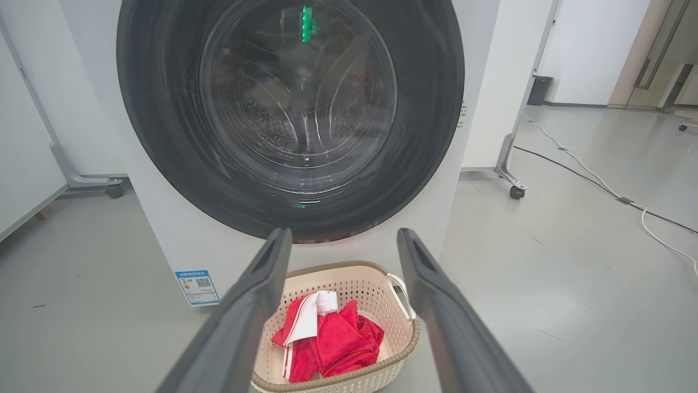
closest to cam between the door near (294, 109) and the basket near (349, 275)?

The door.

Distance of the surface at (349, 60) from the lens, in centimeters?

About 39.7 cm.

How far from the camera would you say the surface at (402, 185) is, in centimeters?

About 44.9 cm.

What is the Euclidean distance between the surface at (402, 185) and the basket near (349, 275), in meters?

About 0.233 m.

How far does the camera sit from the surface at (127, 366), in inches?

About 19.9 in.

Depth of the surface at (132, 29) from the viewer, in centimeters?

About 30.0 cm.

